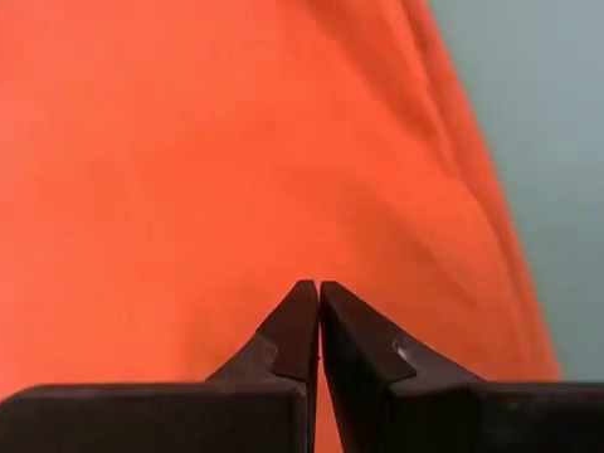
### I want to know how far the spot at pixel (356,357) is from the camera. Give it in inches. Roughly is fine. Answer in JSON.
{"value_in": 3}

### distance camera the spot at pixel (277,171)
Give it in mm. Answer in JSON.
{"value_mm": 180}

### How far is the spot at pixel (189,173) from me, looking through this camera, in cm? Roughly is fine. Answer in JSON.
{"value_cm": 19}

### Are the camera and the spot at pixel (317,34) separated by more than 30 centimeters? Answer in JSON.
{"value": false}

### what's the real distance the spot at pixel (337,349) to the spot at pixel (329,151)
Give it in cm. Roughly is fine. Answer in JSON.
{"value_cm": 11}

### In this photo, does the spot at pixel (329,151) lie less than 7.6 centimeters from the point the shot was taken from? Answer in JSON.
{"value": false}

